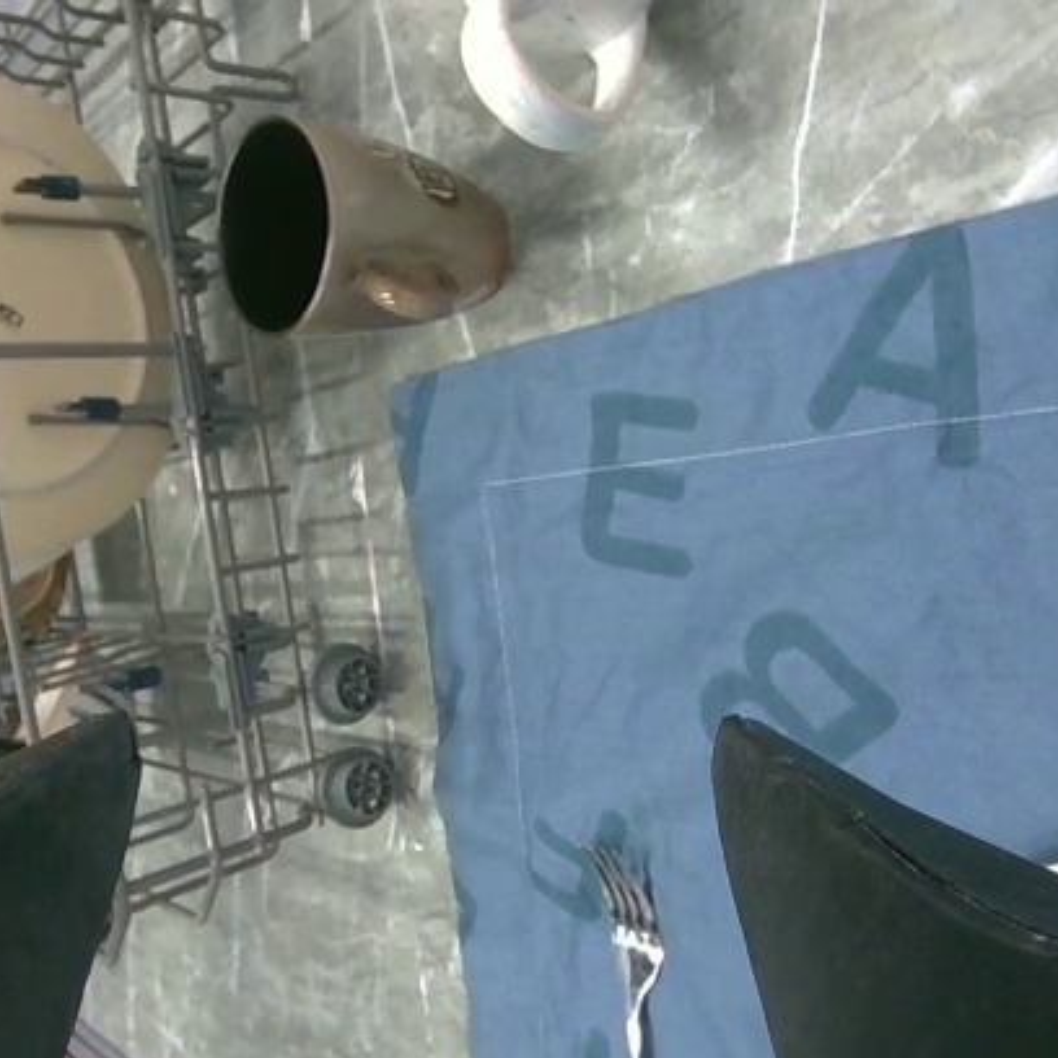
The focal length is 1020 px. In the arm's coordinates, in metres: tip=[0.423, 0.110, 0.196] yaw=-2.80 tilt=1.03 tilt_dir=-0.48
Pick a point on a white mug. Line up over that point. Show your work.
White mug: pixel (558, 123)
Spot straight below the gripper: (951, 603)
Gap right in the picture ≈ -0.083 m
Gap up in the picture ≈ 0.121 m
Picture right, in the arm's axes = (cos(yaw), sin(yaw)) = (cos(-2.80), sin(-2.80)) = (-0.942, -0.335)
Picture up, in the arm's axes = (-sin(yaw), cos(yaw)) = (0.335, -0.942)
Move = gap right * picture right + gap up * picture up = -0.083 * (-0.942, -0.335) + 0.121 * (0.335, -0.942) = (0.119, -0.086) m
New position = tip + move = (0.423, 0.110) + (0.119, -0.086) = (0.542, 0.024) m
Length of the move = sqrt(0.119^2 + (-0.086)^2) = 0.147 m
Already lined up (within 0.02 m)? 0.147 >= 0.02, so no
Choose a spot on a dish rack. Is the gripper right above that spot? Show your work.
Dish rack: pixel (247, 753)
Spot straight below the gripper: (951, 603)
Gap right in the picture ≈ -0.249 m
Gap up in the picture ≈ -0.089 m
Picture right, in the arm's axes = (cos(yaw), sin(yaw)) = (cos(-2.80), sin(-2.80)) = (-0.942, -0.335)
Picture up, in the arm's axes = (-sin(yaw), cos(yaw)) = (0.335, -0.942)
Move = gap right * picture right + gap up * picture up = -0.249 * (-0.942, -0.335) + (-0.089) * (0.335, -0.942) = (0.205, 0.167) m
New position = tip + move = (0.423, 0.110) + (0.205, 0.167) = (0.628, 0.277) m
Length of the move = sqrt(0.205^2 + 0.167^2) = 0.264 m
Lined up (within 0.02 m)? 0.264 >= 0.02, so no
